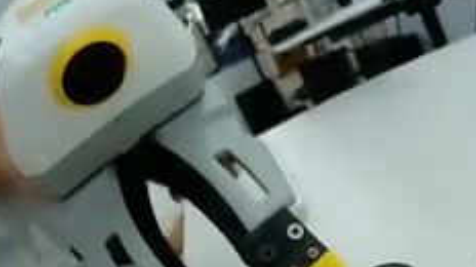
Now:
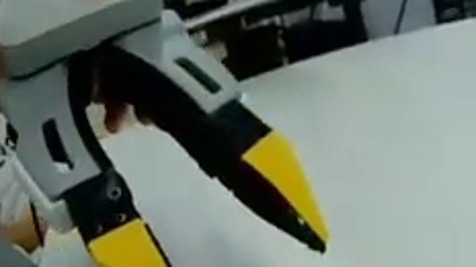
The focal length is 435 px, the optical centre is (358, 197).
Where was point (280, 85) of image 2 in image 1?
[381, 90]
